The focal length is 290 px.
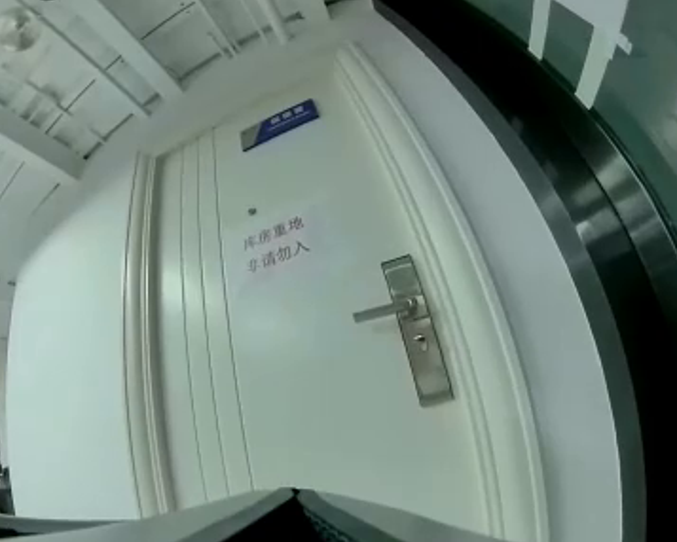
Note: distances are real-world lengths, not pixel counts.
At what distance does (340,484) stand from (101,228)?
1.461 m

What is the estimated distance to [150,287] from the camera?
34.83 inches

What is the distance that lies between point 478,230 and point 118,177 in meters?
1.586

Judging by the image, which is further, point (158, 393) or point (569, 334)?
point (158, 393)

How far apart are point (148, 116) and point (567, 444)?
2164 mm

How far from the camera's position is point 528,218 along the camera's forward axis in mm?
621

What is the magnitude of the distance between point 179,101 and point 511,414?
1850mm

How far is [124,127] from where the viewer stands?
148.7 centimetres

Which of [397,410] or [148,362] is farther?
[148,362]

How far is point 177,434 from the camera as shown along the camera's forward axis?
0.669 m

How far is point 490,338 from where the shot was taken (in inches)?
20.83

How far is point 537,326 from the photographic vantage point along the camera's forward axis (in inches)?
20.63

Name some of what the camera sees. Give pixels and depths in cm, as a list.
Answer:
- door (315, 374): 64.0 cm

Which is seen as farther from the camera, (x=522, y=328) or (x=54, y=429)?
(x=54, y=429)

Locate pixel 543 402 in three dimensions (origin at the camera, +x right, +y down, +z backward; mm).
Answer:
(411, 231, -462)

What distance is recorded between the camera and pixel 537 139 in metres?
0.608

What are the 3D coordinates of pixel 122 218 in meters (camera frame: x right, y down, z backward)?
(-0.924, -0.278, -1.081)

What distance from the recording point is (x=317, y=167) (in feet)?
2.906
